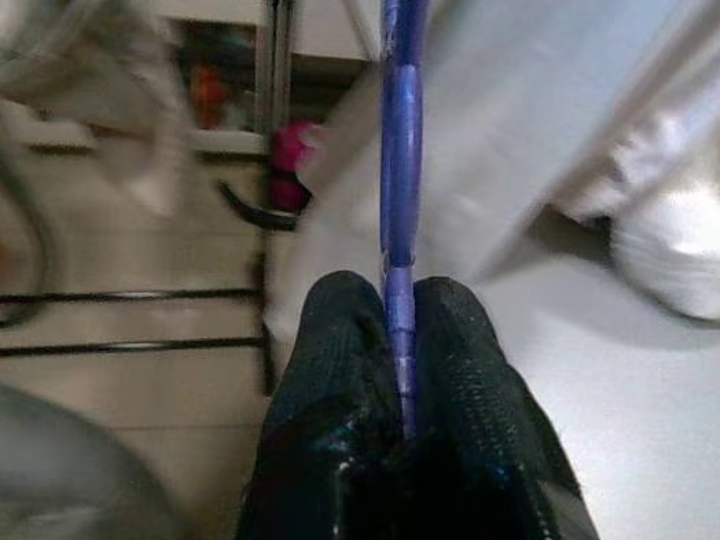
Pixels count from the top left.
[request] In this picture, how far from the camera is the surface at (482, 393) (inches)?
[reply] 2.5 in from the camera.
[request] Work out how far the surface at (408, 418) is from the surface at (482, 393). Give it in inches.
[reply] I get 0.4 in.
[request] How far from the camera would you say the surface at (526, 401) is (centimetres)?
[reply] Depth: 6.5 cm.
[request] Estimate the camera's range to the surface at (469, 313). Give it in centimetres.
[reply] It's 7.8 cm away.
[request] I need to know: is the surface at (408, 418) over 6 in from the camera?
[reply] Nope.
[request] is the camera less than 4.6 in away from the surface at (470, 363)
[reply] Yep.
